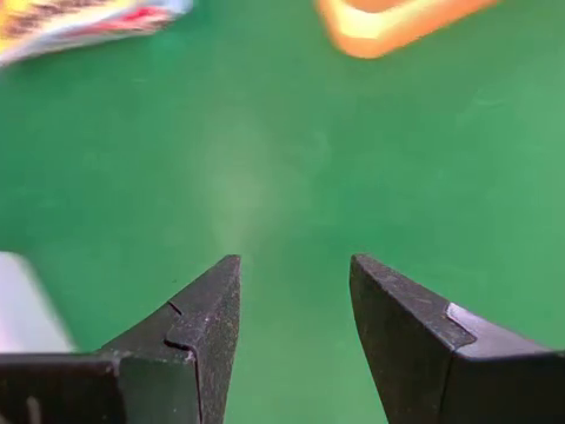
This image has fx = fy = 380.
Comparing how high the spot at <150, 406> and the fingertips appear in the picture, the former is lower.
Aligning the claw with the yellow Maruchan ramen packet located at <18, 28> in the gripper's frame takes 17.2 cm left and 8.1 cm up.
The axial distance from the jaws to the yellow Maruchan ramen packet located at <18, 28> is 17.3 cm.
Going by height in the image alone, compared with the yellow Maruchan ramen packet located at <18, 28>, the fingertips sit lower.
